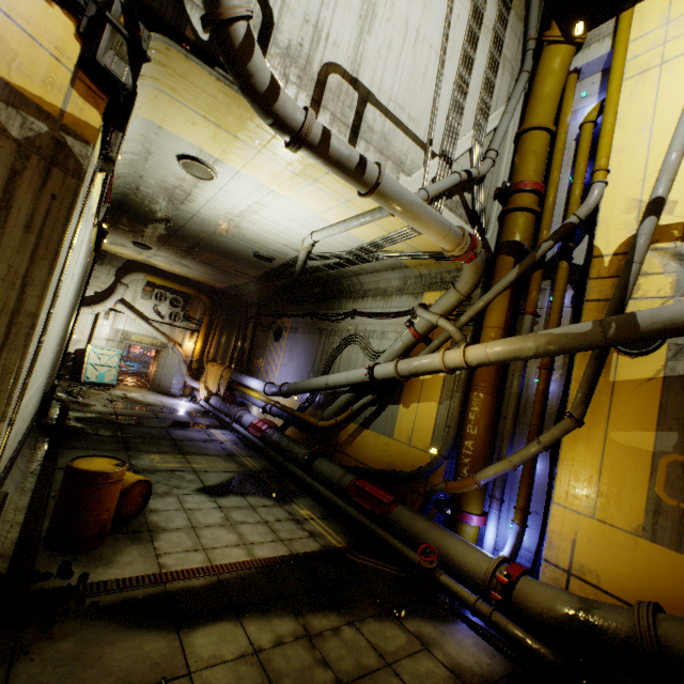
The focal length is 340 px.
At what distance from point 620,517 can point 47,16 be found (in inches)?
399

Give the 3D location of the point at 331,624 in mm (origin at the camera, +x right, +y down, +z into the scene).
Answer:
(-141, 3939, 4766)

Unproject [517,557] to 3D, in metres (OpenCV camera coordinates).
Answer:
(3.69, 4.52, 7.18)

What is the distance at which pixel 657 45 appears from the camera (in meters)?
7.07

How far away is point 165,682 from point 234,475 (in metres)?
6.37

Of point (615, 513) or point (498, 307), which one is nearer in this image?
point (615, 513)

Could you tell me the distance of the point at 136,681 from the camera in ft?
11.1

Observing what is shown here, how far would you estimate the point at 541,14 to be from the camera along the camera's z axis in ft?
31.4

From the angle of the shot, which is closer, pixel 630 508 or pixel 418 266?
pixel 630 508

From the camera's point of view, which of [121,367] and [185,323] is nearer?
[185,323]

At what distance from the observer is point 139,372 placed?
25219mm

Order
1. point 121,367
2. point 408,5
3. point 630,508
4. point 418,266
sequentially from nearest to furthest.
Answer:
point 630,508, point 408,5, point 418,266, point 121,367

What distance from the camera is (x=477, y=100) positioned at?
27.1 feet

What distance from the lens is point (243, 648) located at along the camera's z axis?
405cm

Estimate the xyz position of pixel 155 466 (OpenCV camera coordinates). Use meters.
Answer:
(-4.89, 3.27, 8.97)

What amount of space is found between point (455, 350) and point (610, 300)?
292 centimetres

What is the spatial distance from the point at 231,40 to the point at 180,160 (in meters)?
3.79

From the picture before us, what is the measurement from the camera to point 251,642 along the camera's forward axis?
4.15 m

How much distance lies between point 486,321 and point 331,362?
6381 millimetres

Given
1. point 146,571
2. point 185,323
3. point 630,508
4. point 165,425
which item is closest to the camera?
point 146,571

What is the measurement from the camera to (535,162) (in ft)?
27.7

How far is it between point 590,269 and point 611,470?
12.8 ft

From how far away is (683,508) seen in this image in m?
5.23
